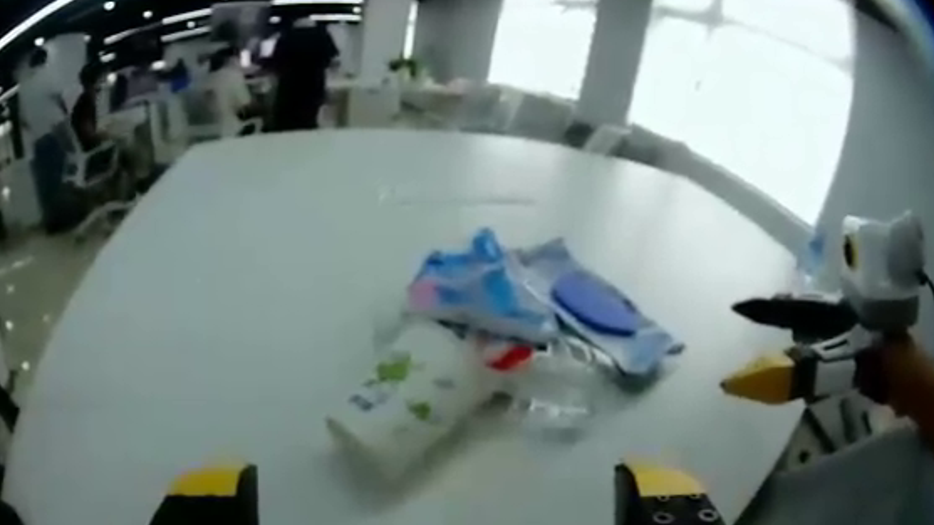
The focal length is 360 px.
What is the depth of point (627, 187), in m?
0.910
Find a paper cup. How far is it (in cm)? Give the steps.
Pixel: (428, 381)
Opposite edges: (377, 364), (445, 433)
Span in the image = sqrt((445 - 377)**2 + (433 - 364)**2) = 97 px
True span ~ 5.5 cm
Distance = focal length * true span / span in the image = 360 * 5.5 / 97 = 20.4 cm
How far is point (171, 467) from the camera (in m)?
0.173
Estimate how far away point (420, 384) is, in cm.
19.0
